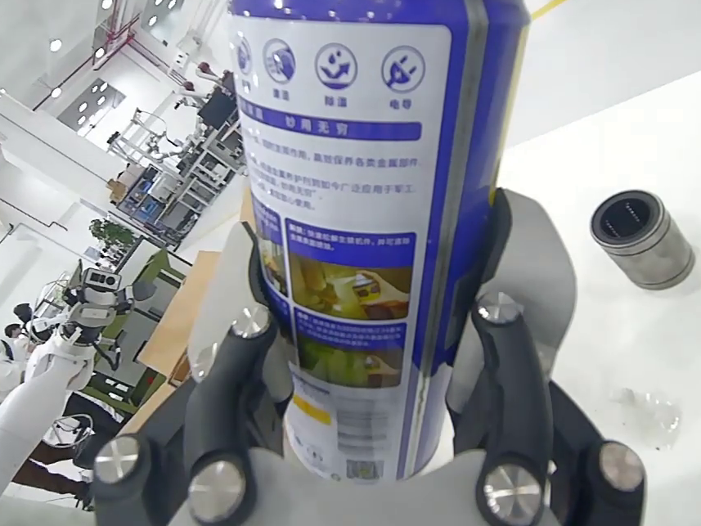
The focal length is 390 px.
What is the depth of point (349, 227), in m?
0.078
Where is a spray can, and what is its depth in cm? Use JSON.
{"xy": [379, 15], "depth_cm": 6.1}
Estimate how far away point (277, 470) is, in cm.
6.0
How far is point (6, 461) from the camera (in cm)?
57.1
